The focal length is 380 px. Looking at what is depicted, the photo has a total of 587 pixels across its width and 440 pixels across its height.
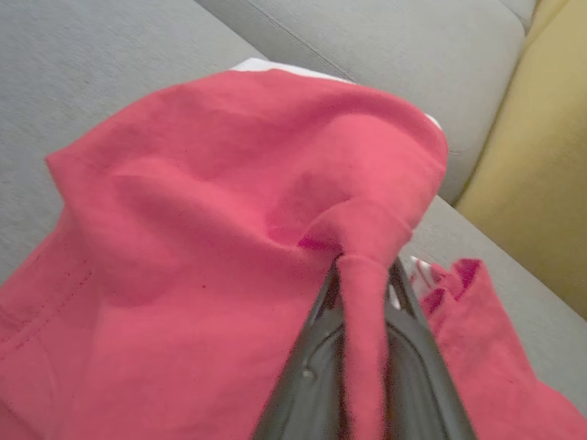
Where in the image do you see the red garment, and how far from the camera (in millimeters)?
(191, 232), 119 millimeters

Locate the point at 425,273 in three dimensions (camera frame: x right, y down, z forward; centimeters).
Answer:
(8.0, 3.3, 21.9)

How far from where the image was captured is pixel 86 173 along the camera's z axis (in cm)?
13.4

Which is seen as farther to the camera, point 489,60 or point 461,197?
point 489,60

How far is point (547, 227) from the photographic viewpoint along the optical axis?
397 mm

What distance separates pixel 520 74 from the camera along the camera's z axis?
0.77m

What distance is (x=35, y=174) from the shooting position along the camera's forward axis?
0.693 feet

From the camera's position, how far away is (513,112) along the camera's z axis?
556 millimetres

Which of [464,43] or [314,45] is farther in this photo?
[464,43]

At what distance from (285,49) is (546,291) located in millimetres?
439

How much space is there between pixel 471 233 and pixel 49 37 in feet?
1.22

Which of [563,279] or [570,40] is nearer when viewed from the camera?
[563,279]

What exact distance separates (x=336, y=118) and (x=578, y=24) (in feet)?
2.47

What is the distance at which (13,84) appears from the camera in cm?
24.1

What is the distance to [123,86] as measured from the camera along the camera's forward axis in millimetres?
273

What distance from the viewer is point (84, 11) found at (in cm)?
31.2

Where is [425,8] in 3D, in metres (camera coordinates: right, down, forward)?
(0.271, -0.438, 0.753)

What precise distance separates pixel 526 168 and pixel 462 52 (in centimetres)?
41.4
